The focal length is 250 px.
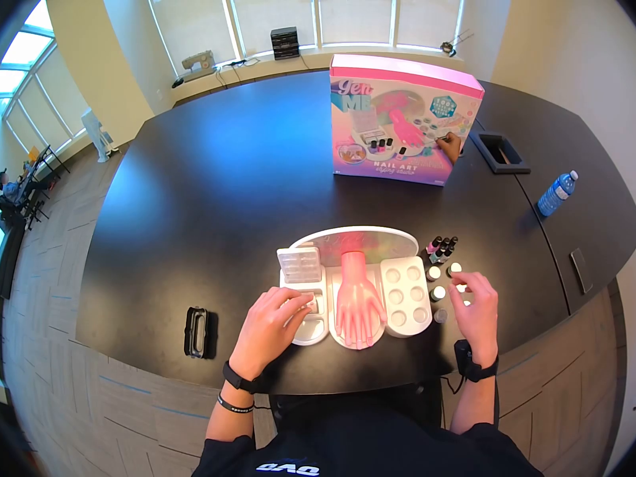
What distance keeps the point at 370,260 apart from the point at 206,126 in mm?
1850

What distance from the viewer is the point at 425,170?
1.857ft

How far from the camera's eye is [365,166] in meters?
0.59

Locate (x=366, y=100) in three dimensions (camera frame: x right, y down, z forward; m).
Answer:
(0.094, -0.273, 0.420)

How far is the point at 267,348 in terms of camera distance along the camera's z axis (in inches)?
12.50

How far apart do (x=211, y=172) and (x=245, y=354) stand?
1.97 metres

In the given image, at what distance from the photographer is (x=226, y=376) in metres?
0.32

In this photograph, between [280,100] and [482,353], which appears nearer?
[482,353]

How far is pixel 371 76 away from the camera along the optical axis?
1.230 ft

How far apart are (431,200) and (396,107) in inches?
11.19

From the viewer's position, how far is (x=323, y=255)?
0.49 m

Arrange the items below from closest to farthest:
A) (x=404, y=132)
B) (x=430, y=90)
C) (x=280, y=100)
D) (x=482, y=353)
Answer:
1. (x=482, y=353)
2. (x=430, y=90)
3. (x=404, y=132)
4. (x=280, y=100)

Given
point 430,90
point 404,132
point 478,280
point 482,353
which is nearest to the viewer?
point 482,353

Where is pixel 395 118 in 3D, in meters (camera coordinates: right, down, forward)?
(0.161, -0.249, 0.446)

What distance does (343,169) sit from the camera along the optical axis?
0.61 m

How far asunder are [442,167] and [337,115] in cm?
29.4

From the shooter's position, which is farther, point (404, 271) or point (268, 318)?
point (404, 271)

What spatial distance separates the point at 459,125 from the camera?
0.42m

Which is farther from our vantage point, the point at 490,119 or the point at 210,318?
the point at 490,119

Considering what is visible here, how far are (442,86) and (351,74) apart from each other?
0.18 metres

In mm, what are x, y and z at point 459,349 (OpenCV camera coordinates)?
(250, 201, 350)

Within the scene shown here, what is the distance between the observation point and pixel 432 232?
56.8 cm

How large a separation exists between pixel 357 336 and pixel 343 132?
423 millimetres
